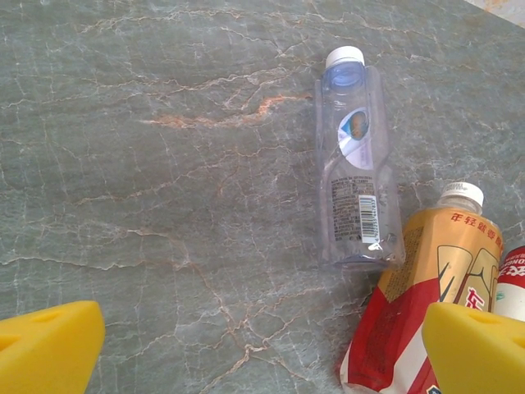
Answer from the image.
1. If this photo were flipped vertically, which side would the white cap at pixel 343,53 be on, right or left?
right
2. If every pixel's y were replaced by height minus y, which side would the white cap at pixel 343,53 land on, left or right?
right
3. Were the plastic bottle at pixel 358,207 dragged directly toward the gripper, would it drift right or left in this view?
left
